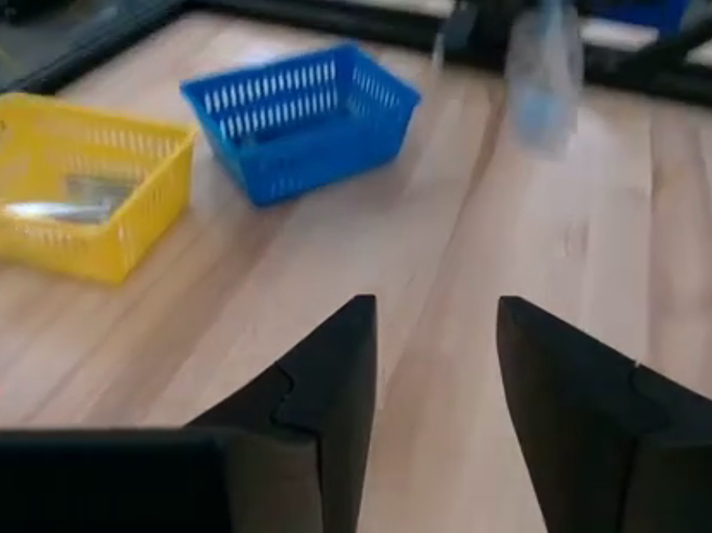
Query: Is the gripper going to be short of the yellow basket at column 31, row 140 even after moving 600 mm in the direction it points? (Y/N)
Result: N.
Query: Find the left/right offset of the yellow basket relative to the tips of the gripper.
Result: 276 mm to the left.
